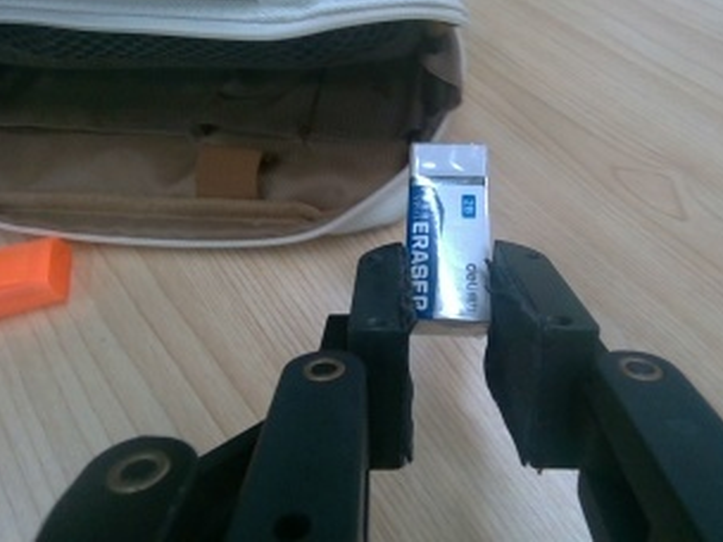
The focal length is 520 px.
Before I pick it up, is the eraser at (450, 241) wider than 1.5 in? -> No.
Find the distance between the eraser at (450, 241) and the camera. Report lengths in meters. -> 0.095 m.
